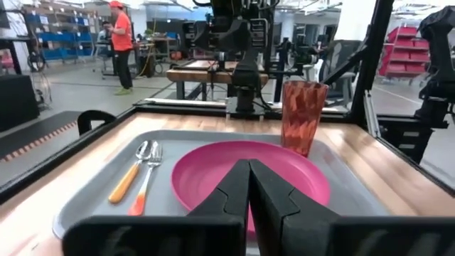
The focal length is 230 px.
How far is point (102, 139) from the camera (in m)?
0.567
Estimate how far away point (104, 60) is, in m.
5.307
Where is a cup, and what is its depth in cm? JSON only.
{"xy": [303, 93], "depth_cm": 44.7}
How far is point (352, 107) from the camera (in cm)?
72.5
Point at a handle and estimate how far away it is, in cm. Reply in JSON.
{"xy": [119, 191], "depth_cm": 36.7}
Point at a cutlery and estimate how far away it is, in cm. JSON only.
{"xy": [136, 210], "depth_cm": 33.4}
